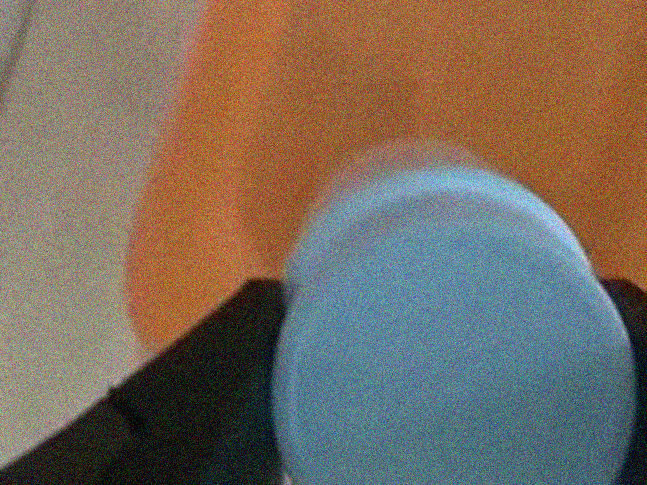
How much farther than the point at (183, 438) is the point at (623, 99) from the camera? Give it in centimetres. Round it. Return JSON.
{"answer_cm": 14}
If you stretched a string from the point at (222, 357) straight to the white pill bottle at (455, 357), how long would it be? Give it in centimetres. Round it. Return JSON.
{"answer_cm": 2}
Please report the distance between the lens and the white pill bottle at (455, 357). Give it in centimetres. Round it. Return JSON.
{"answer_cm": 9}
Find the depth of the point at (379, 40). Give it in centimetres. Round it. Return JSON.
{"answer_cm": 21}
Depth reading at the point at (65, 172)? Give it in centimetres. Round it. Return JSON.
{"answer_cm": 21}
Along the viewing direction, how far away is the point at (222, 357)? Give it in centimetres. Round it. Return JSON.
{"answer_cm": 8}
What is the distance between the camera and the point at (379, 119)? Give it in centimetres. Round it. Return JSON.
{"answer_cm": 21}
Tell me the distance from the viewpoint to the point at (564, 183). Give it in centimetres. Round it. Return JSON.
{"answer_cm": 21}
